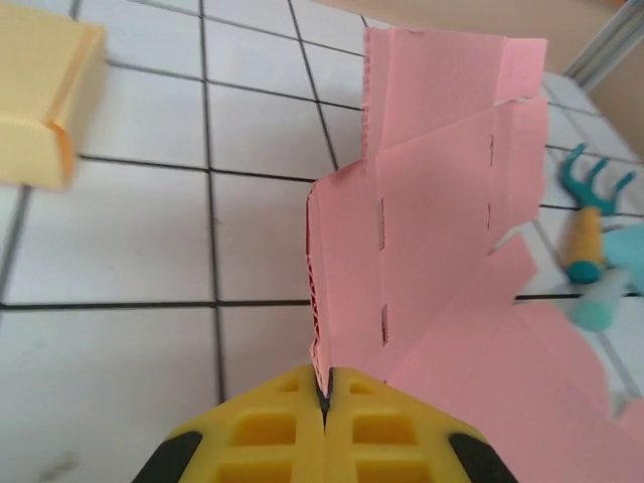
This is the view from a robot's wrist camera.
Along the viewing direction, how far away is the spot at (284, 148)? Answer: The camera is 311 millimetres from the spot at (284, 148).
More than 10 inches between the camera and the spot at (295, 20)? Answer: yes
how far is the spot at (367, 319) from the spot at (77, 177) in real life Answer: Approximately 194 millimetres.
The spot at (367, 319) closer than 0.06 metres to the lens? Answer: no
